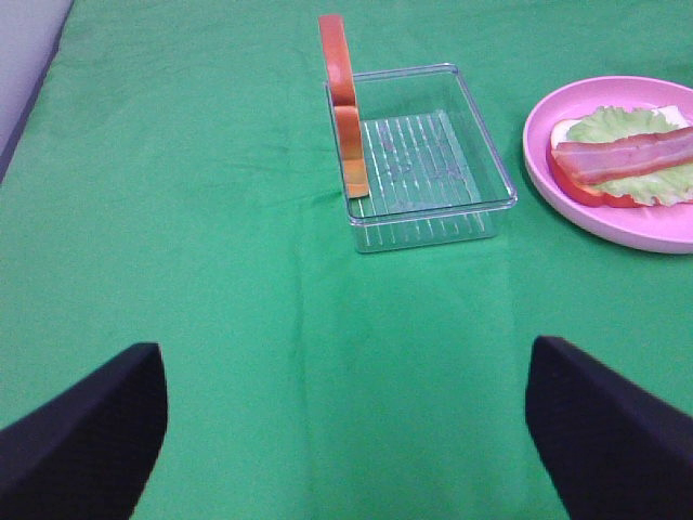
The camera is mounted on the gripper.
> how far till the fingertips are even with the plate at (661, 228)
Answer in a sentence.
The axial distance from the jaws to the plate is 310 mm.
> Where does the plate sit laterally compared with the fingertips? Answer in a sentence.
The arm's lateral step to align the jaws with the plate is 263 mm right.
